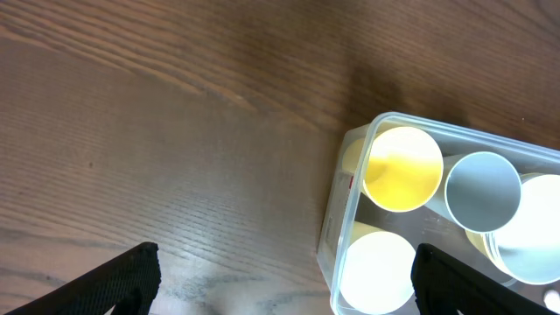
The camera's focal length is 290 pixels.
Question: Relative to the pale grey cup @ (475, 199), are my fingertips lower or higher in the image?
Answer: lower

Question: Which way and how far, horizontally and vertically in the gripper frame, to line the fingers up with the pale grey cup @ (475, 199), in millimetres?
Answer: 202 mm to the right / 97 mm down

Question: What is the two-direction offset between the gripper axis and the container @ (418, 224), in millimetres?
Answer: 169 mm to the right / 157 mm down

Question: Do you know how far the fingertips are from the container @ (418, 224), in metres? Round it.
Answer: approximately 0.31 m

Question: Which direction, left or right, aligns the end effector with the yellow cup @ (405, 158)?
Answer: right

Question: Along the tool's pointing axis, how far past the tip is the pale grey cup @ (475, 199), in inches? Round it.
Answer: approximately 7 in

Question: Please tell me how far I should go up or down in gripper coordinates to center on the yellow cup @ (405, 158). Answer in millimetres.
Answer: 58 mm down

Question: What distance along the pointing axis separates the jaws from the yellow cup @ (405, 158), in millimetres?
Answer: approximately 193 mm

